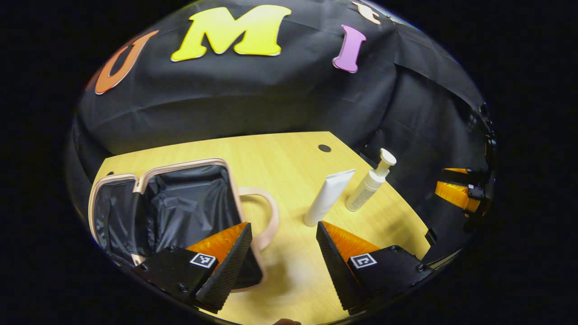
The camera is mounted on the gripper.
By how much does the camera's distance to the wooden table at (280, 153) exceed its distance to the white tube at (329, 196)?
27 centimeters
What's the distance between the spot at (379, 101) and the spot at (280, 147)?
60 centimeters
Please estimate how far the wooden table at (280, 153) lies from the spot at (363, 92).
52 centimeters
Please report how much more distance separates the camera from the spot at (280, 147) than from the pink suitcase at (171, 203).
27 centimeters
I'd like to know which is nearer the camera: the upright white pump bottle at (370, 185) or the spot at (363, 92).
the upright white pump bottle at (370, 185)
